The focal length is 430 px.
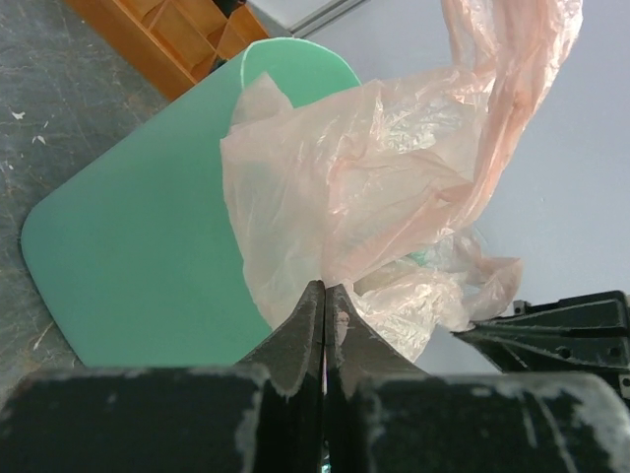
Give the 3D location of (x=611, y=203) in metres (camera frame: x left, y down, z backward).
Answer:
(-0.493, -0.055, -0.684)

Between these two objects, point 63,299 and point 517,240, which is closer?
point 63,299

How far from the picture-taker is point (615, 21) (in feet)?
2.228

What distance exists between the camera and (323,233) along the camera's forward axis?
0.157 m

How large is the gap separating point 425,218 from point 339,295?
2.21 inches

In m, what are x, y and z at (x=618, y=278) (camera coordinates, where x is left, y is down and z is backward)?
(-0.503, 0.069, -0.680)

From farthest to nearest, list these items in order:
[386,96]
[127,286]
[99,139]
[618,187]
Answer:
[618,187] → [99,139] → [127,286] → [386,96]

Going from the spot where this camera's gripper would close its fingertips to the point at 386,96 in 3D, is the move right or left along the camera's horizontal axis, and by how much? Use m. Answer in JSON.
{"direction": "right", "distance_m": 0.026}

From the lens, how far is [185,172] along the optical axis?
24.1cm

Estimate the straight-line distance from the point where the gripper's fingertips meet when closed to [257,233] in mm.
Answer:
41

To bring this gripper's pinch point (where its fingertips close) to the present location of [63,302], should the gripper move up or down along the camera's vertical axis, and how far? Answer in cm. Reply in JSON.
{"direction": "down", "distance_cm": 3.1}

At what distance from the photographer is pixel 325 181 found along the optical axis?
0.163 metres

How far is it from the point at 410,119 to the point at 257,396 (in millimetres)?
158

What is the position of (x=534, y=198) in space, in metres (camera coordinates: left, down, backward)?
(-0.391, -0.068, -0.742)

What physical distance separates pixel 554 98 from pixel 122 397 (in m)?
0.856

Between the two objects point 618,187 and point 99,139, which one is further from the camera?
point 618,187

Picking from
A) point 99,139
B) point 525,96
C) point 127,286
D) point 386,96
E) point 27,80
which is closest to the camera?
point 525,96

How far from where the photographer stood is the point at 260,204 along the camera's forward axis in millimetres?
173

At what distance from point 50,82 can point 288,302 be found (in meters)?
0.389

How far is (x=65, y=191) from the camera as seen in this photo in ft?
1.039

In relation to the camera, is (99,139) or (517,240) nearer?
(99,139)

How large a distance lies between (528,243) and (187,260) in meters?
0.672

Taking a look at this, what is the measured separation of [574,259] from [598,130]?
22.1cm

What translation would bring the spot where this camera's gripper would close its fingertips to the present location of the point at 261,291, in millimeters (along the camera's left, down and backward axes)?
(25, 3, -23)

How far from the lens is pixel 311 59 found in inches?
12.66

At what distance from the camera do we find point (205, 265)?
0.251m

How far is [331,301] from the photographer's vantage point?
122mm
